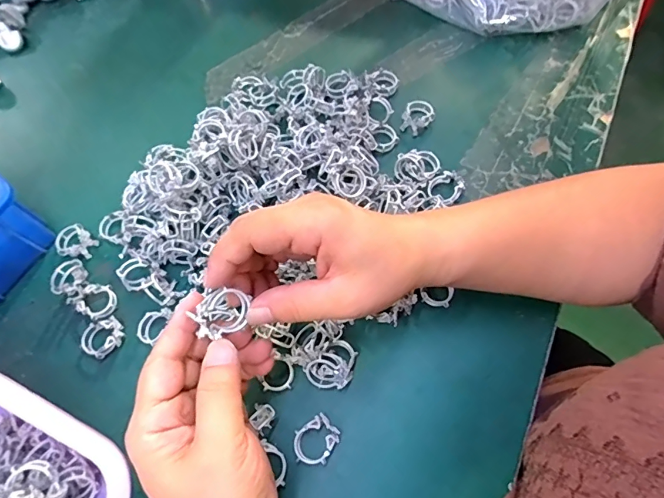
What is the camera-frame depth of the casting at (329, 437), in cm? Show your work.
Opposite edges: (321, 412), (321, 464)
Real span across the line of sight: about 3.4 cm
Apparent span = 464 - 412 = 52 px
Focal length: about 430 px
Distance from the camera = focal length * real span / apparent span = 430 * 3.4 / 52 = 28.1 cm
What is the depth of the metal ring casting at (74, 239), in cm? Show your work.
Opposite edges: (54, 242), (99, 242)
Real span across the line of sight: about 3.7 cm
Apparent span = 99 - 54 = 45 px
Distance from the camera = focal length * real span / apparent span = 430 * 3.7 / 45 = 35.4 cm
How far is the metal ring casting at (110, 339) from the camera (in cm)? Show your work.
Opposite edges: (83, 351), (120, 323)
Real span across the line of sight: about 3.5 cm
Apparent span = sqrt((120 - 83)^2 + (351 - 323)^2) = 46 px
Distance from the camera = focal length * real span / apparent span = 430 * 3.5 / 46 = 32.7 cm
